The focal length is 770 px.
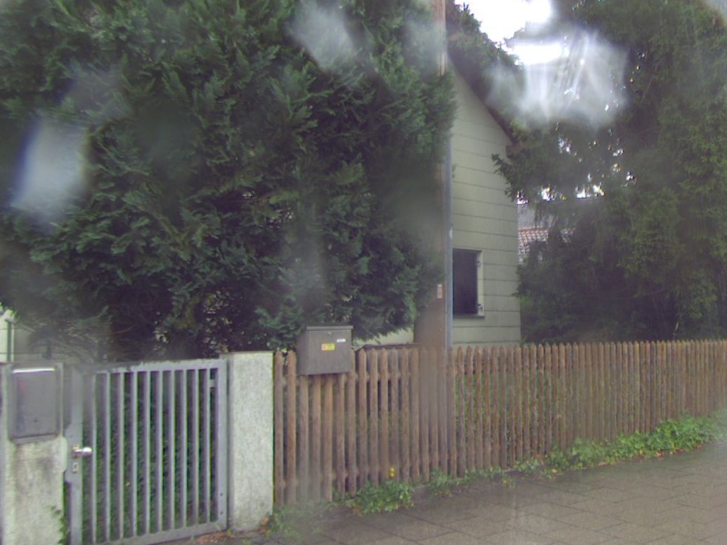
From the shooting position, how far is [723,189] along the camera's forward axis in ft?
29.8

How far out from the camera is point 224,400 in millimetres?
4815

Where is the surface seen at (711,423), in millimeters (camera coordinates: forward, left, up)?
(8063, -3764, -1569)

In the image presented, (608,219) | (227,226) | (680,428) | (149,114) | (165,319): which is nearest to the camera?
(149,114)

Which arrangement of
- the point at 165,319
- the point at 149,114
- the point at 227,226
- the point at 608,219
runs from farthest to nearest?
the point at 608,219 > the point at 165,319 > the point at 227,226 > the point at 149,114

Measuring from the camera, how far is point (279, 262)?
5245 mm

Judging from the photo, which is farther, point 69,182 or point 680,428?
point 680,428

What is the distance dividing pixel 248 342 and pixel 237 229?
0.92 metres

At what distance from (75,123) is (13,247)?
1.33 metres

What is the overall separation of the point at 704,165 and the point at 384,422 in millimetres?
5214

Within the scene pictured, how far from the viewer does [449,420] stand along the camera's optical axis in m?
6.88

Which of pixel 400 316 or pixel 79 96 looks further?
pixel 400 316

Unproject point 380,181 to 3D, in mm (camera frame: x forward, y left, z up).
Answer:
(5544, -131, 623)

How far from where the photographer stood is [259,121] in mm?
4974

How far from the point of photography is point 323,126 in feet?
16.7

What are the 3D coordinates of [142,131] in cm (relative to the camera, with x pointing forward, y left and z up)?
(466, 128, 79)

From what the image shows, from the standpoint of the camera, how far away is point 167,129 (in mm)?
4714

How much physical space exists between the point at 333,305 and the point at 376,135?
1.26 metres

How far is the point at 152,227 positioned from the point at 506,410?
12.7 feet

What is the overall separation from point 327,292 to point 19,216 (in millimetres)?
2013

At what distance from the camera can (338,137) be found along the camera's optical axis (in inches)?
206

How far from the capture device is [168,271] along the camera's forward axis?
4.95 metres
